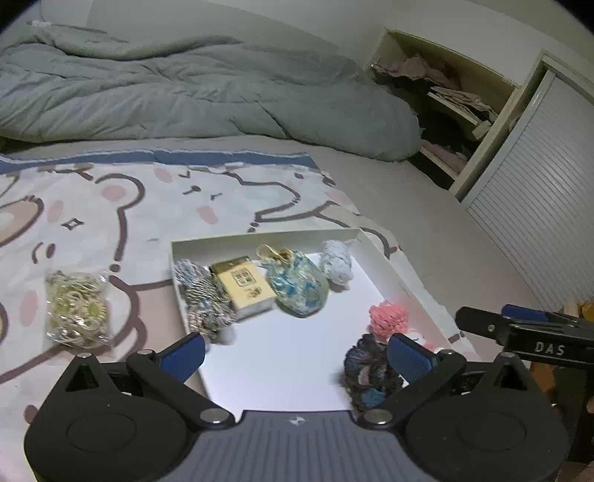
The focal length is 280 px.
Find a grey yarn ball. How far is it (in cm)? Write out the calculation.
Position in the image: (336, 261)
Endpoints: (320, 259), (352, 266)
Span in the image = sqrt((352 - 320)**2 + (266 - 259)**2) = 33 px
Real span ~ 4.8 cm
Depth = focal length * real span / span in the image = 280 * 4.8 / 33 = 40.7 cm
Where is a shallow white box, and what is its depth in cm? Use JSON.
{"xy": [374, 250], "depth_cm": 45.0}
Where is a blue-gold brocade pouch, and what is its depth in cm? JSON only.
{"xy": [299, 287], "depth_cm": 34.3}
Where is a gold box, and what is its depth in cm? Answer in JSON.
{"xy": [243, 287], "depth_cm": 32.1}
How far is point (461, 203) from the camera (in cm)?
103.6
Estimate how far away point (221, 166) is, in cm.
53.4
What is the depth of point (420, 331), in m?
0.38
